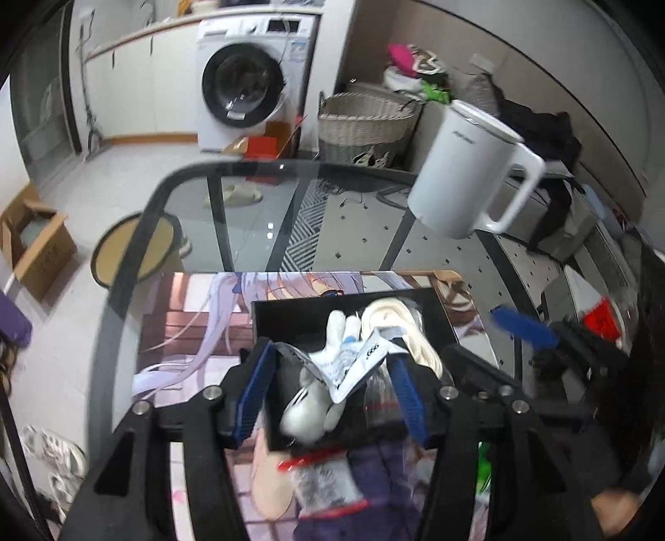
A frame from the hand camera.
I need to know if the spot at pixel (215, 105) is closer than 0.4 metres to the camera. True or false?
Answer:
False.
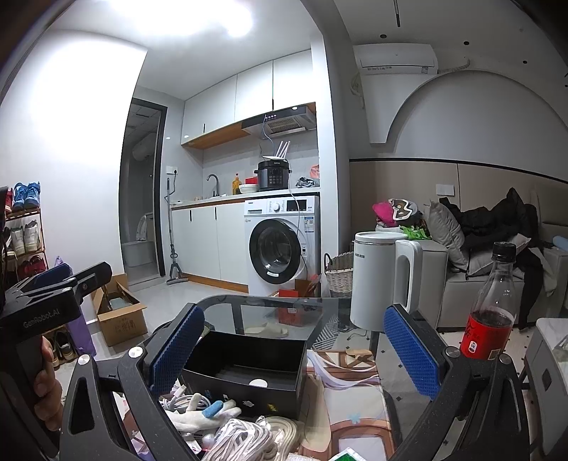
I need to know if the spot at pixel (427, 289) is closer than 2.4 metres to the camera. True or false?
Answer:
True.
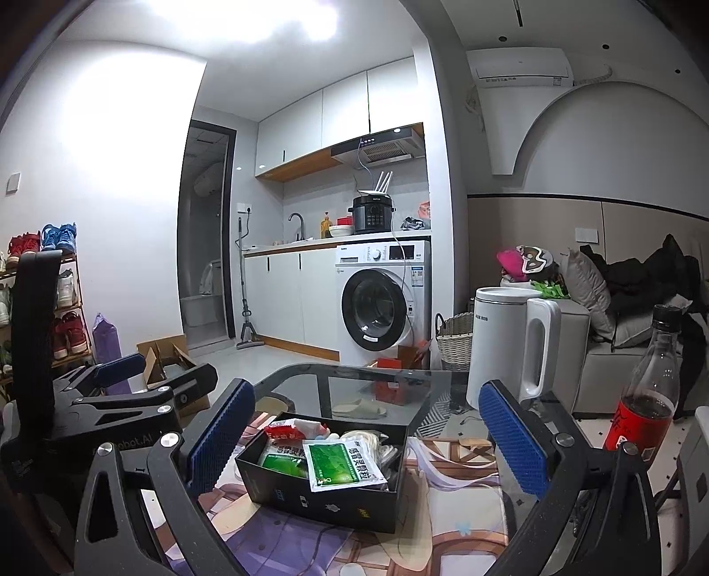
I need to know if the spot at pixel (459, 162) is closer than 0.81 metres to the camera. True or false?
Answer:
False.
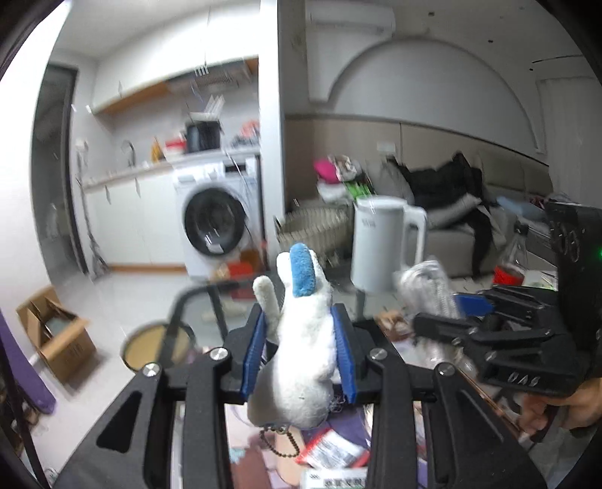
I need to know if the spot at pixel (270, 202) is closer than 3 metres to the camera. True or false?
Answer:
True.
